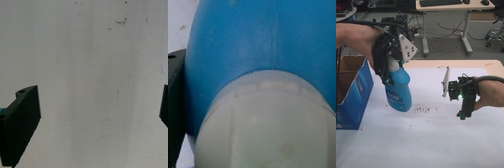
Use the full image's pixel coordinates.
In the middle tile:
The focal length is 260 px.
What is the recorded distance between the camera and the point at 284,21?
0.08 m

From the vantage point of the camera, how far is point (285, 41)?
0.263 ft

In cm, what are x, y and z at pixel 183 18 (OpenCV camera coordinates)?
(-8.3, -7.8, 30.5)

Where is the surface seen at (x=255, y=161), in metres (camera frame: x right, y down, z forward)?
(0.001, 0.016, 0.056)

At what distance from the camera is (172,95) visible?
0.08 meters

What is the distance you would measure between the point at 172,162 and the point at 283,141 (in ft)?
0.15

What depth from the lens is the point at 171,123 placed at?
81 millimetres

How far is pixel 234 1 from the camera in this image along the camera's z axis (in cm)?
8.3

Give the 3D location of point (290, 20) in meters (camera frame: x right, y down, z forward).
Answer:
(0.012, -0.020, 0.082)

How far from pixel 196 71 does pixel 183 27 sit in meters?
0.24

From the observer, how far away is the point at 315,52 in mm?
83

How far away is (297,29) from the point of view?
82 millimetres

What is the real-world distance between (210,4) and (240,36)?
0.02m

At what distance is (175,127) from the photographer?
86 mm

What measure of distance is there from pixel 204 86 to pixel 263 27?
26mm

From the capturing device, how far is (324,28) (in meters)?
0.09
